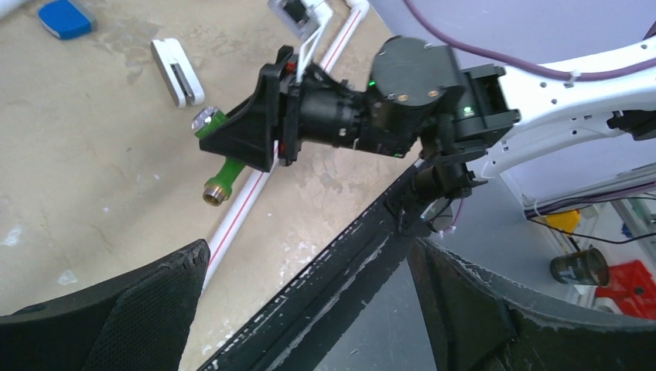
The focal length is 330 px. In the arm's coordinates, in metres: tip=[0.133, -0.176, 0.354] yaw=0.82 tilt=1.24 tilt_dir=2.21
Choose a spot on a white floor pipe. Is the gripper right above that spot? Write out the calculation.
White floor pipe: at (242, 205)
Spot straight below the gripper: (200, 290)
Offset right in the picture ≈ 0.037 m
Offset up in the picture ≈ 0.114 m
Picture right, in the arm's axes = (cos(yaw), sin(yaw)) = (cos(0.82), sin(0.82)) = (0.682, 0.731)
Picture up, in the arm's axes = (-sin(yaw), cos(yaw)) = (-0.731, 0.682)
Move = offset right * picture right + offset up * picture up = 0.037 * (0.682, 0.731) + 0.114 * (-0.731, 0.682) = (-0.058, 0.105) m
New position = tip + move = (0.133, -0.176) + (-0.058, 0.105) = (0.075, -0.071) m
Length of the move = sqrt((-0.058)^2 + 0.105^2) = 0.120 m
Lined up (within 0.02 m)? 0.120 >= 0.02, so no
